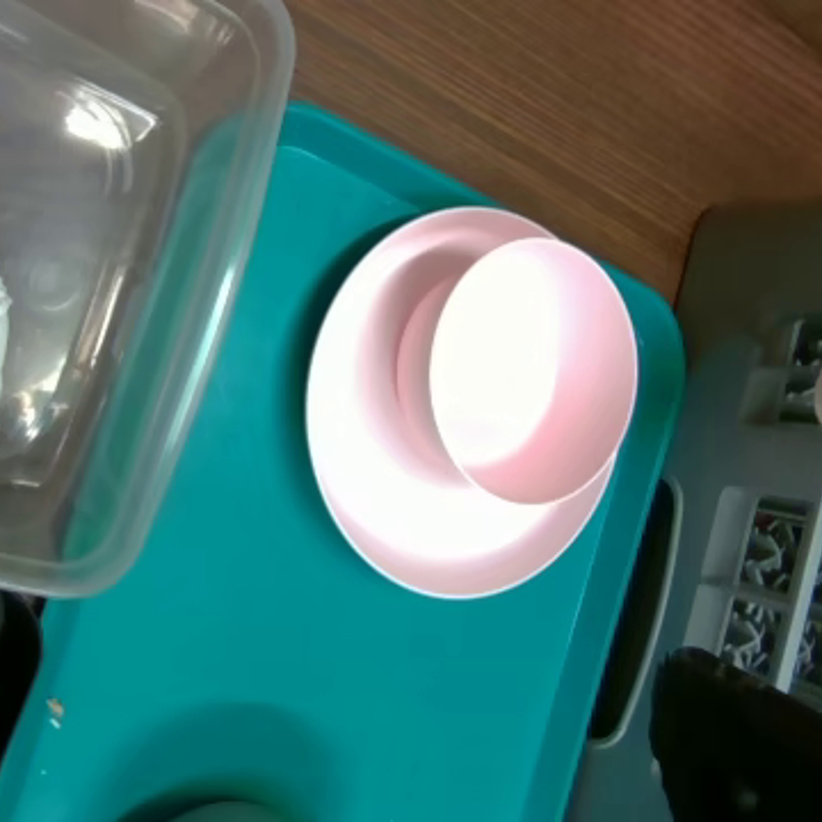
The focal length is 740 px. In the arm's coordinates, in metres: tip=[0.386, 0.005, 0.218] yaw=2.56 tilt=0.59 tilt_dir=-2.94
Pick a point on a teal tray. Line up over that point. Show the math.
Teal tray: at (323, 695)
Where the gripper would land: (106, 507)
Error right in the picture: about 0.120 m
Error up in the picture: about -0.116 m
Picture right, in the arm's axes = (cos(yaw), sin(yaw)) = (cos(2.56), sin(2.56)) = (-0.836, 0.549)
Picture up, in the arm's axes = (-sin(yaw), cos(yaw)) = (-0.549, -0.836)
Move = error right * picture right + error up * picture up = 0.120 * (-0.836, 0.549) + (-0.116) * (-0.549, -0.836) = (-0.037, 0.163) m
New position = tip + move = (0.386, 0.005) + (-0.037, 0.163) = (0.349, 0.168) m
Length of the move = sqrt((-0.037)^2 + 0.163^2) = 0.167 m
Lined up before the move (within 0.02 m)? 0.167 >= 0.02, so no
